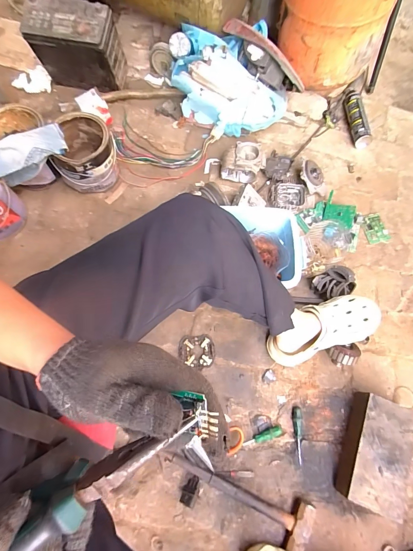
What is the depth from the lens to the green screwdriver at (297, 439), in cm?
69.0
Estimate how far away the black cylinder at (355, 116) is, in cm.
97.8
